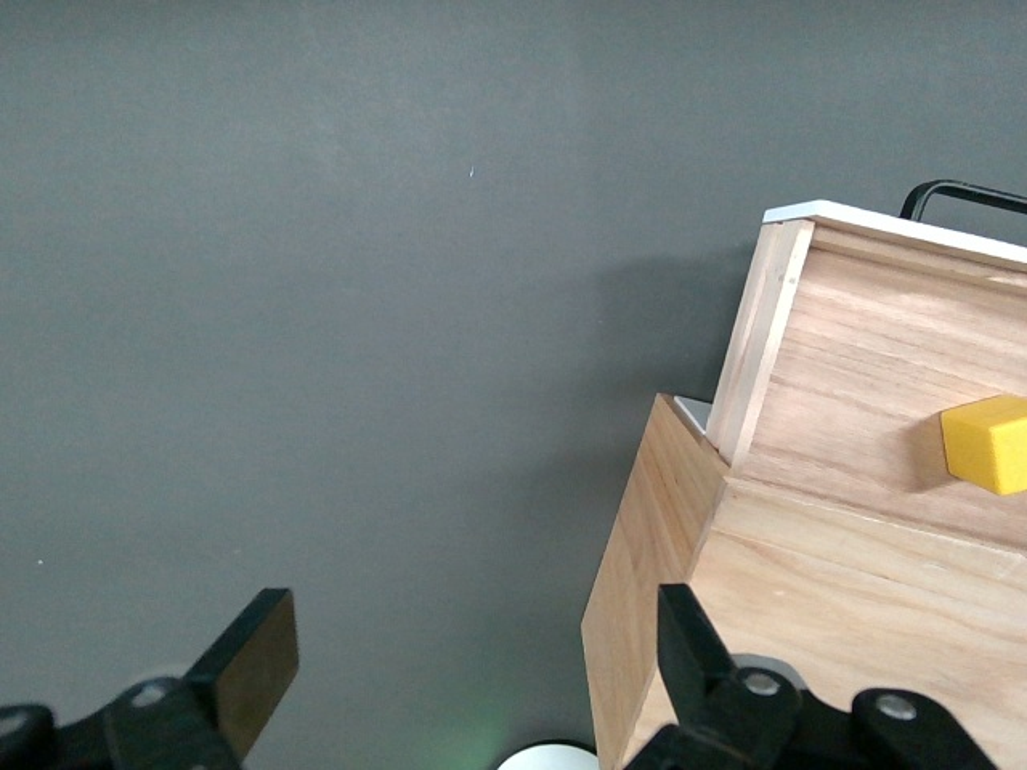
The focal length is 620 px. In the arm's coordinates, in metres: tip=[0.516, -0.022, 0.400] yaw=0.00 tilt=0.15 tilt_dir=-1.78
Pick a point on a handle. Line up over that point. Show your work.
Handle: at (974, 193)
Going straight down, the gripper lands at: (521, 355)
Offset right in the picture ≈ 0.285 m
Offset up in the picture ≈ 0.125 m
Picture right, in the arm's axes = (cos(yaw), sin(yaw)) = (cos(0.00), sin(0.00)) = (1.000, 0.000)
Picture up, in the arm's axes = (-sin(yaw), cos(yaw)) = (0.000, 1.000)
Move = offset right * picture right + offset up * picture up = 0.285 * (1.000, 0.000) + 0.125 * (0.000, 1.000) = (0.285, 0.125) m
New position = tip + move = (0.516, -0.022) + (0.285, 0.125) = (0.801, 0.103) m
Length of the move = sqrt(0.285^2 + 0.125^2) = 0.311 m
Lined up to begin with (within 0.02 m)? 0.311 >= 0.02, so no
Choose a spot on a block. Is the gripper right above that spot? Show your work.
Block: at (986, 432)
Going straight down, the gripper lands at: (521, 355)
Offset right in the picture ≈ 0.306 m
Offset up in the picture ≈ -0.024 m
Picture right, in the arm's axes = (cos(yaw), sin(yaw)) = (cos(0.00), sin(0.00)) = (1.000, 0.000)
Picture up, in the arm's axes = (-sin(yaw), cos(yaw)) = (0.000, 1.000)
Move = offset right * picture right + offset up * picture up = 0.306 * (1.000, 0.000) + (-0.024) * (0.000, 1.000) = (0.306, -0.024) m
New position = tip + move = (0.516, -0.022) + (0.306, -0.024) = (0.822, -0.046) m
Length of the move = sqrt(0.306^2 + (-0.024)^2) = 0.307 m
Lined up (within 0.02 m)? 0.307 >= 0.02, so no
